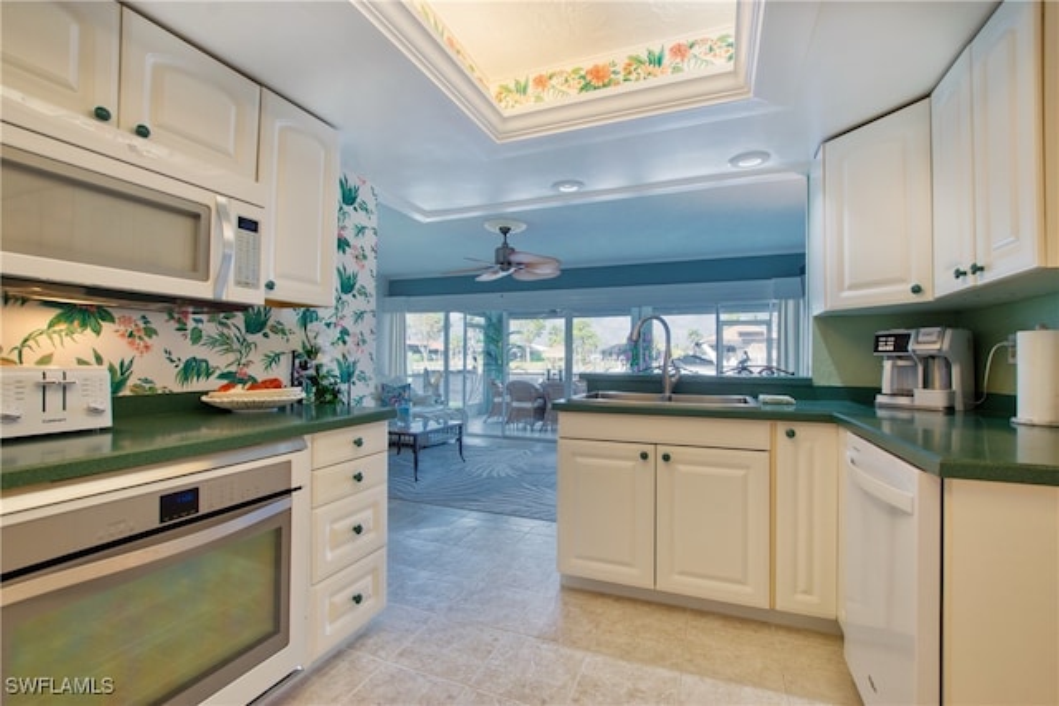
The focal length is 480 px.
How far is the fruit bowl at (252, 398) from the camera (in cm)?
172.3
